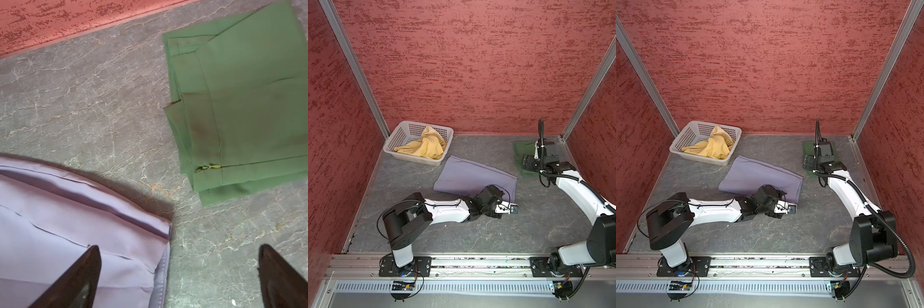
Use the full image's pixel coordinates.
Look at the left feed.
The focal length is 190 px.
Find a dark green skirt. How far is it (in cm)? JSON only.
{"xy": [261, 108], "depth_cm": 23.8}
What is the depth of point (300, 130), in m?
0.225
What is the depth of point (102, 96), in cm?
32.7
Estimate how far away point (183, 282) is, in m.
0.238
